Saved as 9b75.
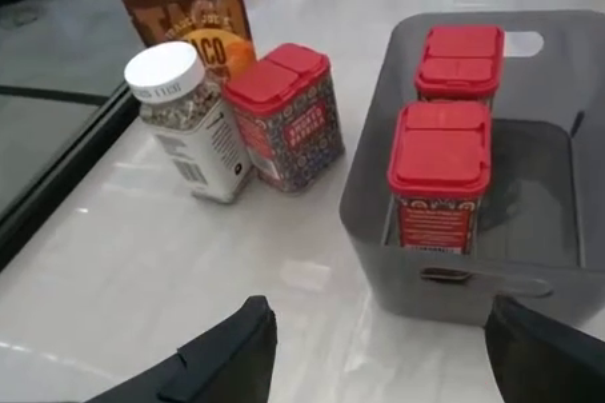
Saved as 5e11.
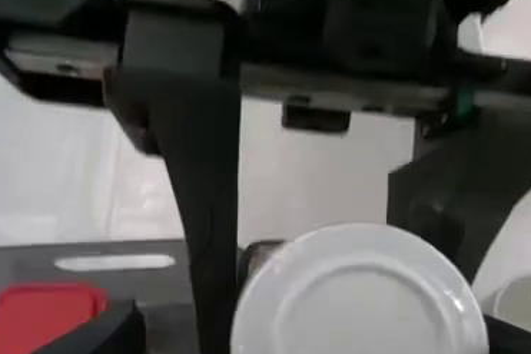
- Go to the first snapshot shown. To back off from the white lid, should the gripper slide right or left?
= right
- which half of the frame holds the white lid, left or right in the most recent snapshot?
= right
